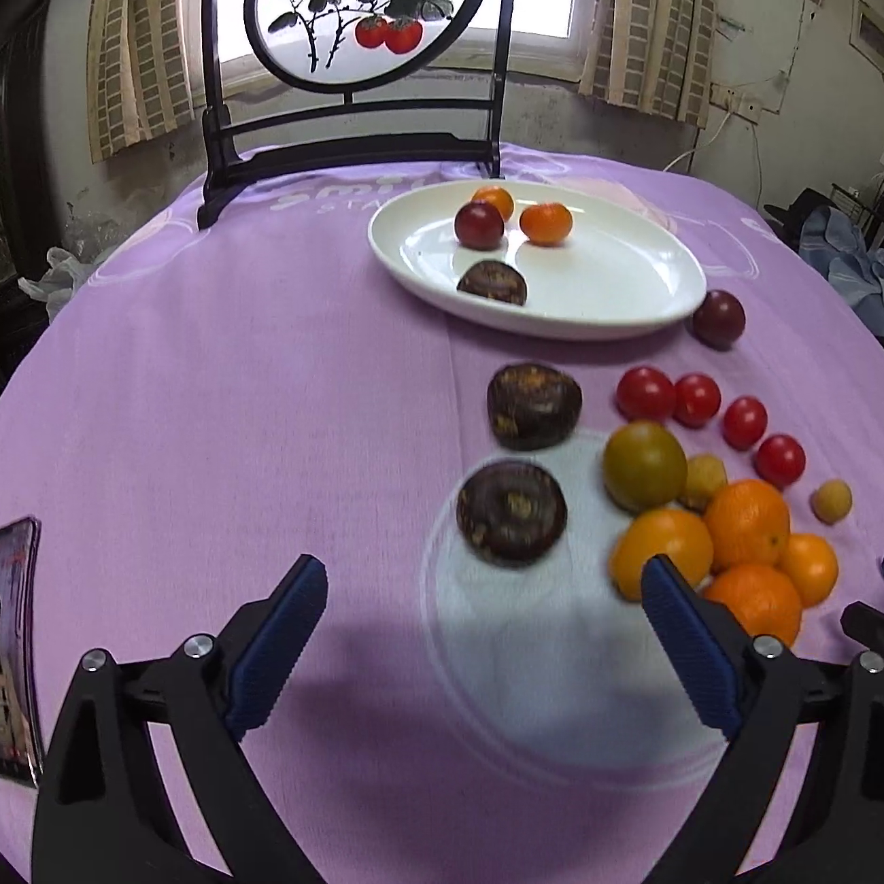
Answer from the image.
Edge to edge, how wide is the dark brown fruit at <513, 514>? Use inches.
Something like 1.6 in.
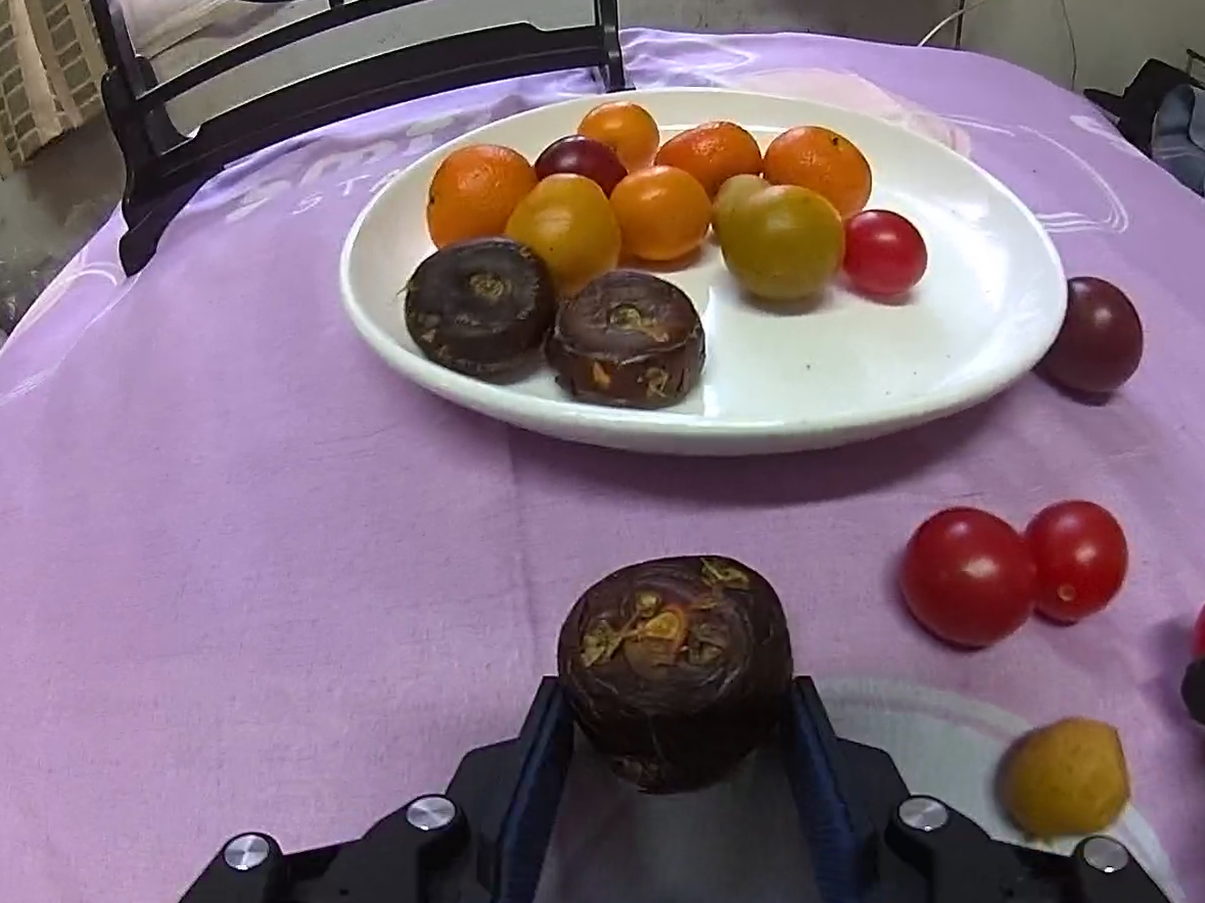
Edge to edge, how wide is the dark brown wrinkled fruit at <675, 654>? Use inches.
Something like 1.6 in.
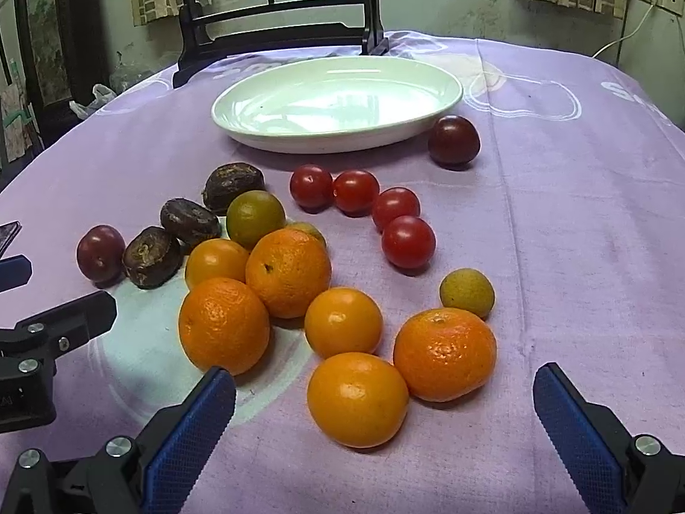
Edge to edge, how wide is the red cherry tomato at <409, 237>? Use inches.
Something like 1.1 in.
